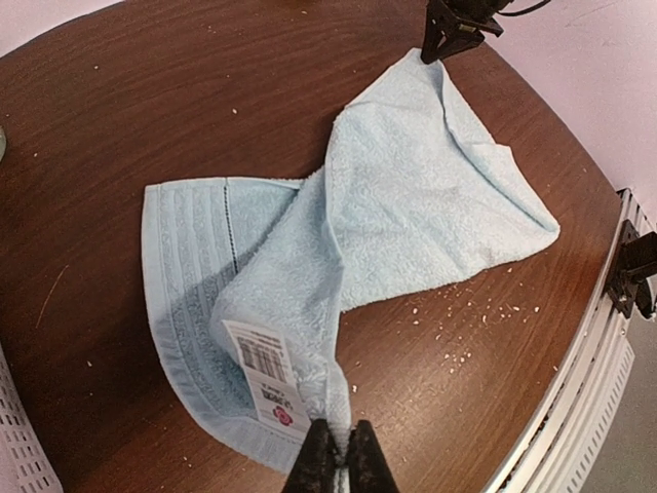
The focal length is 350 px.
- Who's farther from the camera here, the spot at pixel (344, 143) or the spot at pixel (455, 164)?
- The spot at pixel (455, 164)
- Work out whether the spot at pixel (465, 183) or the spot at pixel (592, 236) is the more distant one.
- The spot at pixel (592, 236)
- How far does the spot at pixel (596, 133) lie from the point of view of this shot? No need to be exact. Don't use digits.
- Fifty centimetres
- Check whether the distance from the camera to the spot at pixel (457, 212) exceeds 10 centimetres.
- Yes
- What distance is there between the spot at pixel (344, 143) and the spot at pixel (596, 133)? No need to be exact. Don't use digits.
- Fifty-four centimetres
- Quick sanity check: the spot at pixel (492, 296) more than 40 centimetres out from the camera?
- No
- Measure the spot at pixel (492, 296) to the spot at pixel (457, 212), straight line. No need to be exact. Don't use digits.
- Nine centimetres
